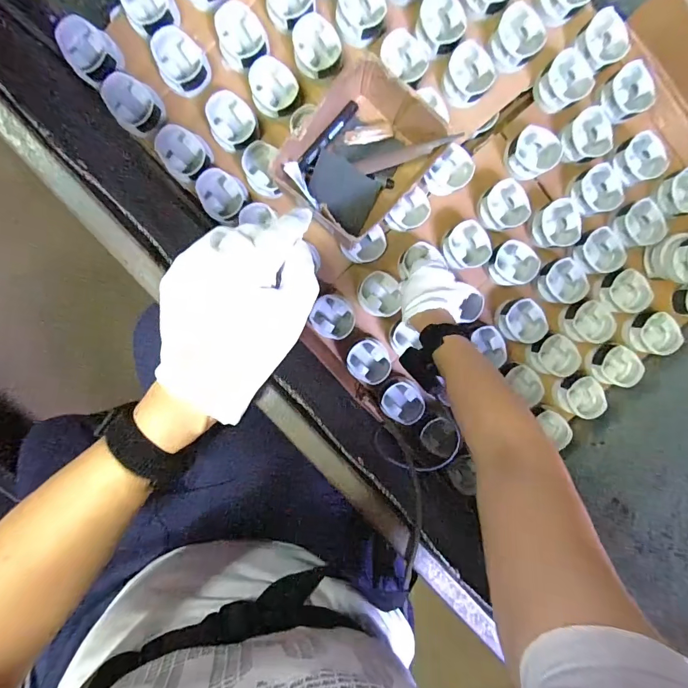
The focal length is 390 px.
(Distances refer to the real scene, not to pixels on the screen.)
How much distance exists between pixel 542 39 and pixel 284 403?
69.0cm

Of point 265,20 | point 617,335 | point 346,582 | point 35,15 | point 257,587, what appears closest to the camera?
point 257,587

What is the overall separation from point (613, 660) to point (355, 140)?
2.011ft

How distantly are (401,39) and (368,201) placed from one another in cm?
26.2

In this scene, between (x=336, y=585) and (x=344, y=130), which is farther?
(x=344, y=130)

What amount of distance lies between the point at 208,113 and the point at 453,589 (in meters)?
0.697

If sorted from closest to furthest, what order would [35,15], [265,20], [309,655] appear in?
[309,655]
[35,15]
[265,20]

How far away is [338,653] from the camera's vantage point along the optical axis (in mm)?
226

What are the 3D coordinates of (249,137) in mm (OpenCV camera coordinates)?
(-149, -326, 610)

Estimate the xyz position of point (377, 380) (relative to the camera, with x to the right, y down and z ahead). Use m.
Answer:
(0.057, 0.064, 0.669)

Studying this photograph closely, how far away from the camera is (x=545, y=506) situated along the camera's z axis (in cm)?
27.6

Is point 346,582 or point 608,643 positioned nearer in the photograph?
point 608,643

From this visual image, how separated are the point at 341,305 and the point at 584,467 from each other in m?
0.476

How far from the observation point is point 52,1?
0.766 meters

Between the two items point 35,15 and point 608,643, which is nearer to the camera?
point 608,643

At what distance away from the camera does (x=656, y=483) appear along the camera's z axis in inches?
20.88

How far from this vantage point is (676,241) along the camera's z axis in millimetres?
624

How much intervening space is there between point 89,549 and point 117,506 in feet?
0.102

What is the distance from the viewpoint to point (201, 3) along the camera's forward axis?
0.596m

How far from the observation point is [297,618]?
12.65 inches

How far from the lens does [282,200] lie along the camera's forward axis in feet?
2.201

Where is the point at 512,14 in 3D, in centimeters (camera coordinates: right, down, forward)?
(25.8, -50.3, 59.1)

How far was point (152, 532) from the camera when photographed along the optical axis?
15.87 inches
